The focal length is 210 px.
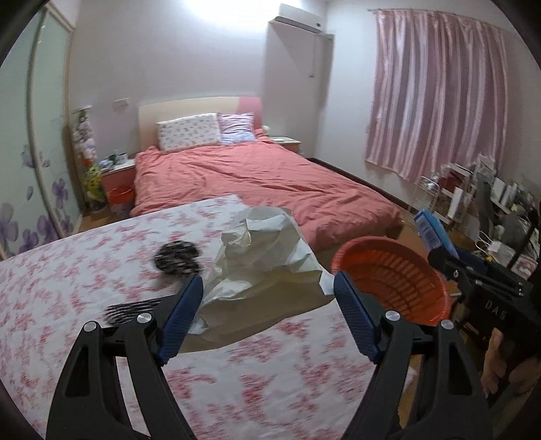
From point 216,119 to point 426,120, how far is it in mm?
2351

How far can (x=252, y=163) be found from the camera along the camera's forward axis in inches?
65.48

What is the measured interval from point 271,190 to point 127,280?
1016mm

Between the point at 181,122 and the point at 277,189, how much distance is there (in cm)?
142.9

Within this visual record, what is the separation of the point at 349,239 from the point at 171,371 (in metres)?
0.92

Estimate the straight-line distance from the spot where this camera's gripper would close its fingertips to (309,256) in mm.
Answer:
34

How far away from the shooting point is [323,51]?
2.40 m

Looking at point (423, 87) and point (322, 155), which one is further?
point (322, 155)

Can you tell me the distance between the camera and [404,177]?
2.04 meters

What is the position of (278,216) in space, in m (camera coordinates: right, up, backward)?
(0.005, 0.002, -0.118)

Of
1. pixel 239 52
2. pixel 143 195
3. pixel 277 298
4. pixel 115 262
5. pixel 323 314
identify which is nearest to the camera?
pixel 277 298

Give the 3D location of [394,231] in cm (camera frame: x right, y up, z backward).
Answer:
(85.7, -7.4, -125.7)

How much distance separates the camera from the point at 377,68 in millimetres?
1818

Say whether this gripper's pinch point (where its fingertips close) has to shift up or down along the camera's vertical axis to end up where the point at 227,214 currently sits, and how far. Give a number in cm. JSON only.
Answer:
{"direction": "up", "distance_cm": 5.1}

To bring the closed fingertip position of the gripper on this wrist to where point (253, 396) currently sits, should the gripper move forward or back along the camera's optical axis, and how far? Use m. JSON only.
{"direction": "forward", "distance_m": 0.037}

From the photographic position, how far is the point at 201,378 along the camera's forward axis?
0.18 meters

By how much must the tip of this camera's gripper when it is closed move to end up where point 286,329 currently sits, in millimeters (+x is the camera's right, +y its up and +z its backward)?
(23, -108, -119)

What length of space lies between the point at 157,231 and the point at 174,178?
3.456 ft

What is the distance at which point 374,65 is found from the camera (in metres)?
1.91

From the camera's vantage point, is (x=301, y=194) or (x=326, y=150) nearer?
(x=301, y=194)

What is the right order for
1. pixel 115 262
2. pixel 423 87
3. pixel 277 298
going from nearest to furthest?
1. pixel 277 298
2. pixel 115 262
3. pixel 423 87

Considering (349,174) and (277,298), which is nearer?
(277,298)

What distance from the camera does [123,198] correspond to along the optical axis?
5.341ft

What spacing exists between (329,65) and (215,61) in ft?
5.82

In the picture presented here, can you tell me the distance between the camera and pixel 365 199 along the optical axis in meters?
1.19

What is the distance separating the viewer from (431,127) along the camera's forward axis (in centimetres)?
157.1

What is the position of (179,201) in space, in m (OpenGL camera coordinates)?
(-0.483, 0.102, -1.043)
